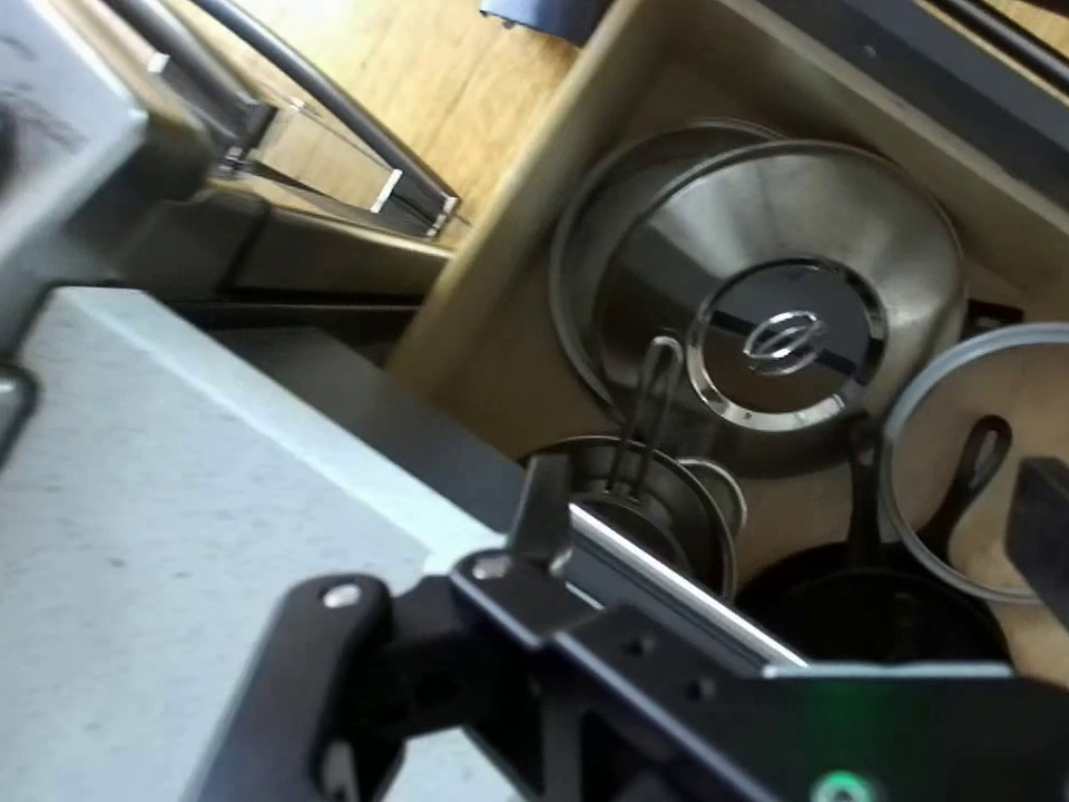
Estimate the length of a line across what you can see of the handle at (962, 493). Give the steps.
True span ≈ 13.2 cm
Edge pixels: (933, 551), (1001, 418)
Span in the image = √((1001 − 933)² + (551 − 418)²) = 149 px
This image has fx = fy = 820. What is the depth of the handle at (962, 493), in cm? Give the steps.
Depth = focal length × true span ÷ span in the image = 820 × 13.2 ÷ 149 = 72.6 cm
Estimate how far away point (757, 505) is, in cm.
73.3
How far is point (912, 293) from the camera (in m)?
0.647
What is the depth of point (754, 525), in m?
0.737
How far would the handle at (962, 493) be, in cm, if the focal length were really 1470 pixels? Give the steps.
Depth = focal length × true span ÷ span in the image = 1470 × 13.2 ÷ 149 = 130.2 cm
